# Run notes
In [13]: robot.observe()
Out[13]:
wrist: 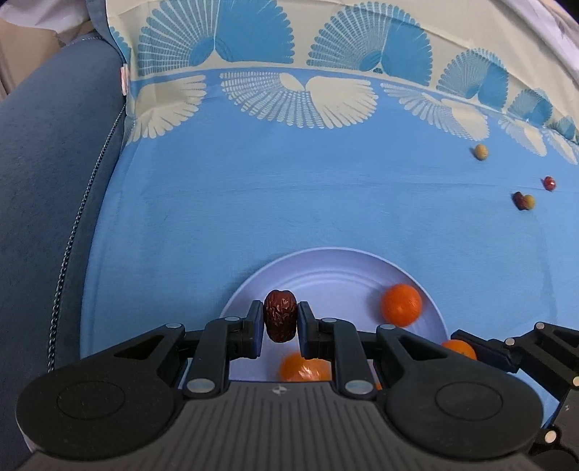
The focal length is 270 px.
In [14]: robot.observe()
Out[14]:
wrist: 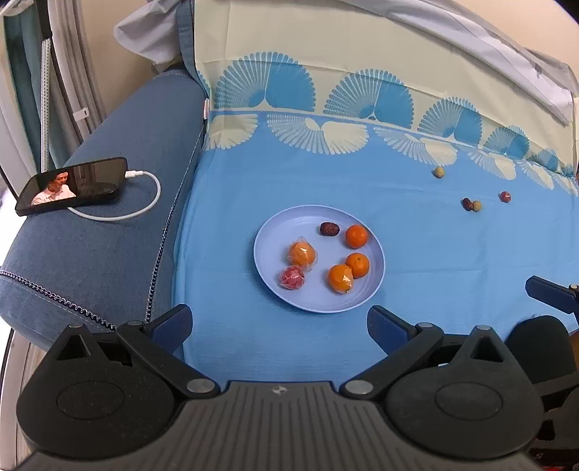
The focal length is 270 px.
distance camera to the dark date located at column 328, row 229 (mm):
446
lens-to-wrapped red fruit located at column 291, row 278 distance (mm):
370
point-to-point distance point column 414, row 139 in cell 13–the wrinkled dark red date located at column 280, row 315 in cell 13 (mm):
380
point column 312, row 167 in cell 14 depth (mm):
587
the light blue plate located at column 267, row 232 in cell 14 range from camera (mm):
433
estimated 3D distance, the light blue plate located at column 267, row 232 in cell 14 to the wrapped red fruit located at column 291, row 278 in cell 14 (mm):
98
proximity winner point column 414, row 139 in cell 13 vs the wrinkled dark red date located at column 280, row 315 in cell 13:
wrinkled dark red date located at column 280, row 315 in cell 13
